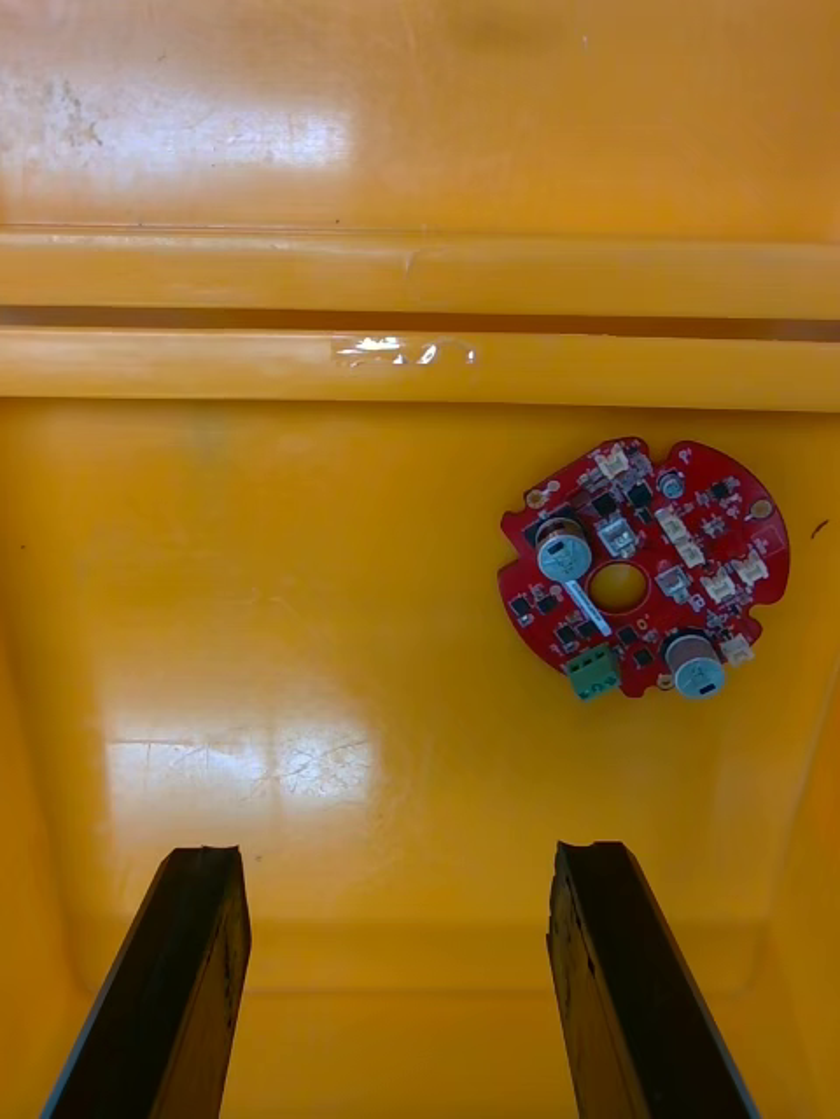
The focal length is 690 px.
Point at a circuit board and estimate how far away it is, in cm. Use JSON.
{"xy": [704, 542], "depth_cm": 21.7}
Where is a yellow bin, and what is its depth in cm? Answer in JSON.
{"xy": [275, 362], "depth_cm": 14.9}
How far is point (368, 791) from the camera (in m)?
0.27
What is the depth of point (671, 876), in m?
0.28
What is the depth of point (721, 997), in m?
0.30
